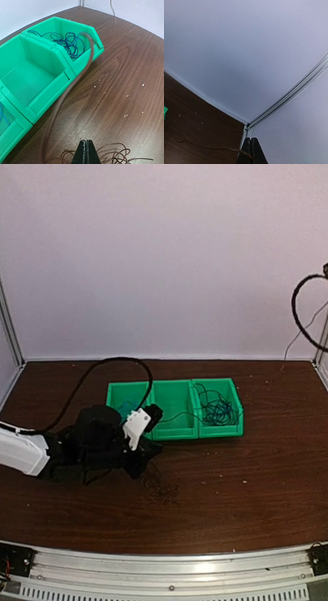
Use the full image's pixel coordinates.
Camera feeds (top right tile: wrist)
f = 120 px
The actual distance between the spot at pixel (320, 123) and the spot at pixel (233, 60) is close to 0.411 meters.
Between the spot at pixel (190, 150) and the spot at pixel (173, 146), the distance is 0.072 meters.
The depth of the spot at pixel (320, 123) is 0.296 meters.
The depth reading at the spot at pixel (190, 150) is 0.375 meters.
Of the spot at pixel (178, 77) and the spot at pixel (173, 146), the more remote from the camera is the spot at pixel (178, 77).
